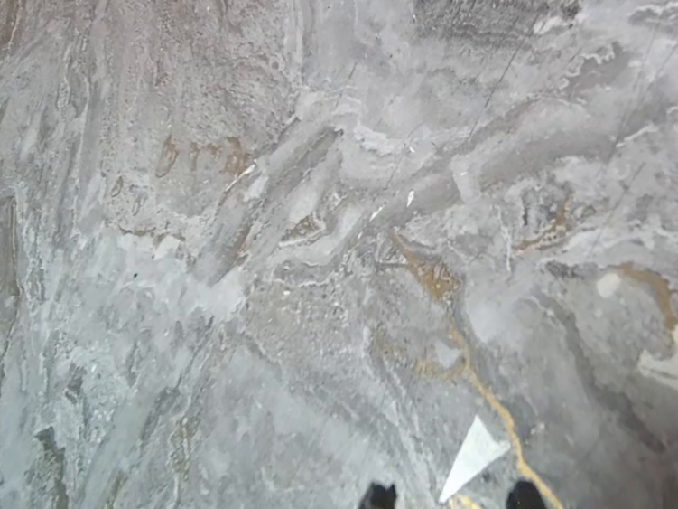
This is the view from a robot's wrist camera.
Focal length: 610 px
What is the distance between the camera and the spot at pixel x=436, y=353? Answer in millimeters. Just the number.
148
Tell me the distance from the camera to the spot at pixel x=216, y=246. Answer in millimeters. Just the number.
219
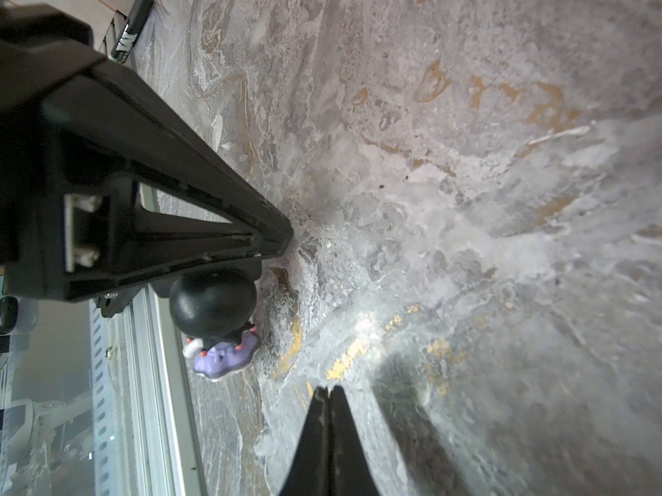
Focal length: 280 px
What is the distance between the camera and the spot at pixel x=564, y=421? Answer in millimeters. Just the number.
78
Tell me the distance from the camera to the spot at pixel x=360, y=73. Answer in millimeters. Just the number.
133
